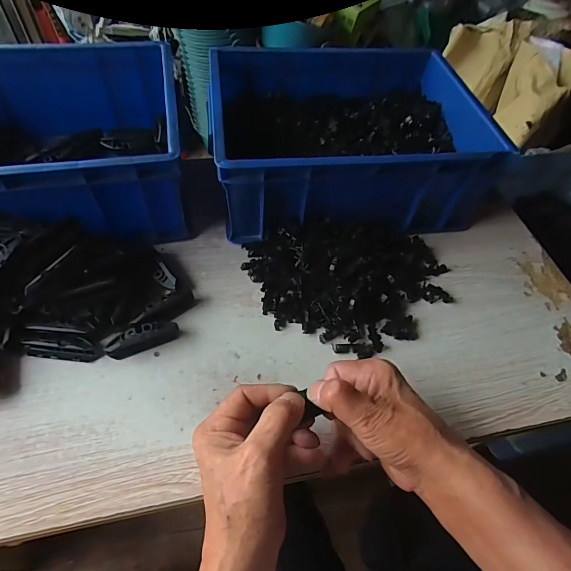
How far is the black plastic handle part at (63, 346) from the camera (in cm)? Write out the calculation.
Edge pixels: (21, 338), (102, 347)
Real size ≈ 8.2 cm
Size in pixels = √((102 − 21)² + (347 − 338)²) = 81 px
Focal length ≈ 370 px
Distance = focal length × real size / size in pixels = 370 × 8.2 / 81 = 37.5 cm
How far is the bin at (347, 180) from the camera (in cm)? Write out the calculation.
Edge pixels: (214, 162), (513, 145)
Real size ≈ 41.3 cm
Size in pixels = √((513 − 214)² + (162 − 145)²) = 299 px
Distance = focal length × real size / size in pixels = 370 × 41.3 / 299 = 51.1 cm
